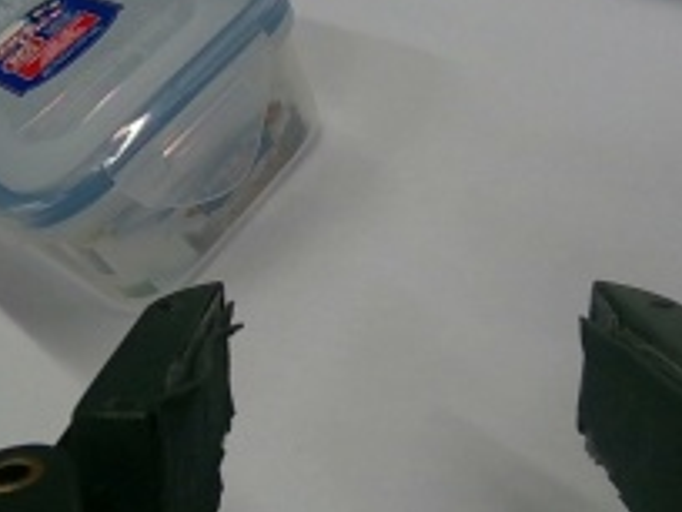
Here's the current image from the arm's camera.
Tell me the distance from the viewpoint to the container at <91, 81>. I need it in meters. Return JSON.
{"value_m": 0.179}
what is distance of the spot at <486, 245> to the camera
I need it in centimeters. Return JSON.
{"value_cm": 18.1}
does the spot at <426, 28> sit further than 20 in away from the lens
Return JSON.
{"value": false}
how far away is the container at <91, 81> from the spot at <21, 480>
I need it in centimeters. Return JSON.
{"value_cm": 13.3}
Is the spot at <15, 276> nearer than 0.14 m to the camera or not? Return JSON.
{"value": false}
